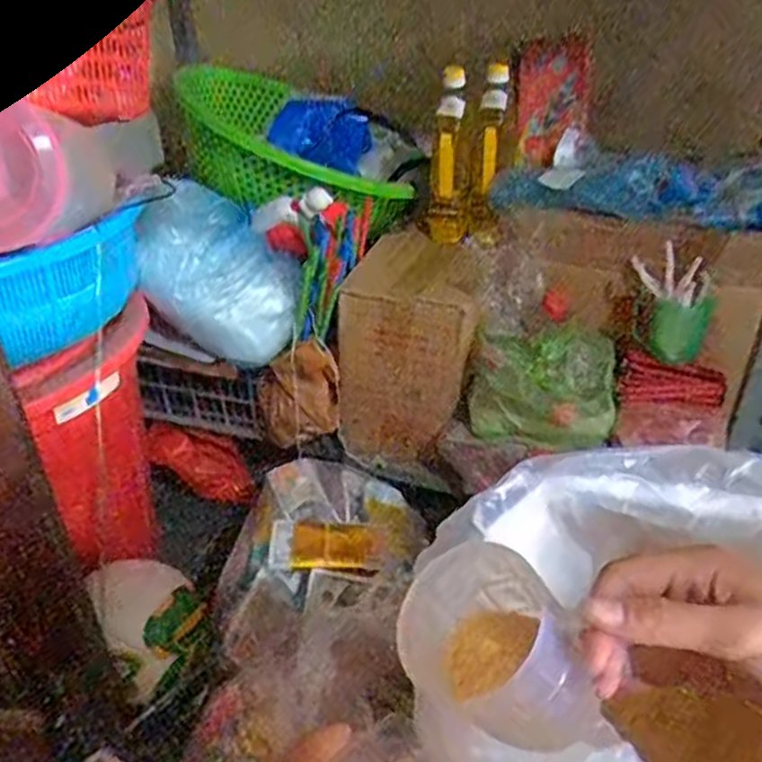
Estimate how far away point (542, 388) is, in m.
0.986
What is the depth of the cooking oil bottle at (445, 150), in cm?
112.1
